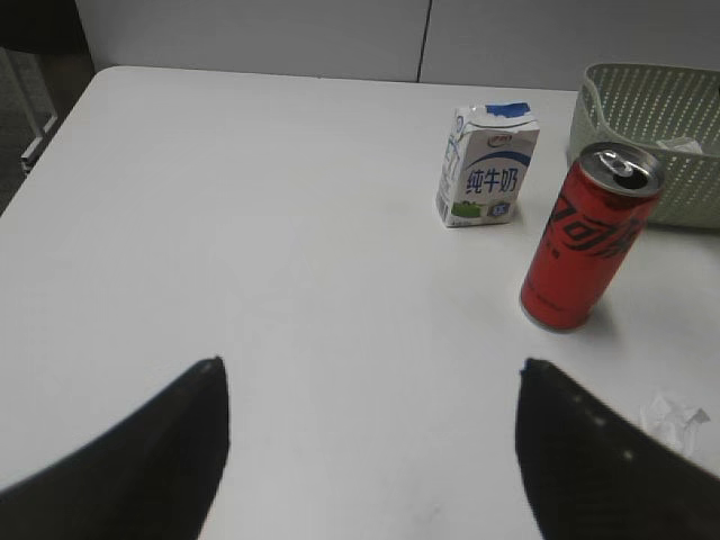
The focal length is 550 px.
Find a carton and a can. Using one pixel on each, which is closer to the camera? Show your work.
Carton: pixel (486, 168), depth ≈ 45.7 cm
Can: pixel (585, 253), depth ≈ 36.7 cm
Compare the depths: 36.7 < 45.7
Answer: can
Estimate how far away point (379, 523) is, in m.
0.320
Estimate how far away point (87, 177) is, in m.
0.519
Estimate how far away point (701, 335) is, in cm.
42.9
